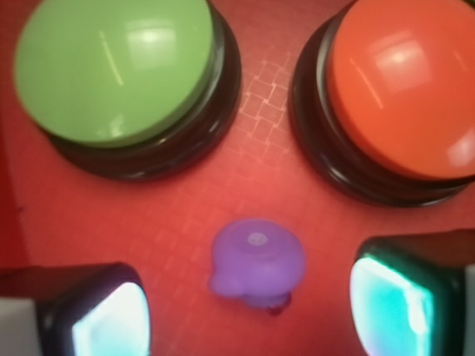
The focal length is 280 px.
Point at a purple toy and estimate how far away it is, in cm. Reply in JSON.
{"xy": [258, 265], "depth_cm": 8.2}
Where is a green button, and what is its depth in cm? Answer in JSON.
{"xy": [116, 61], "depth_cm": 8.4}
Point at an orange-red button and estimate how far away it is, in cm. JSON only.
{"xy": [425, 79], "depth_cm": 8.2}
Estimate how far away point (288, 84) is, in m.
0.118
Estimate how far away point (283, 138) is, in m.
0.114
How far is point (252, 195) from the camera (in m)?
0.111
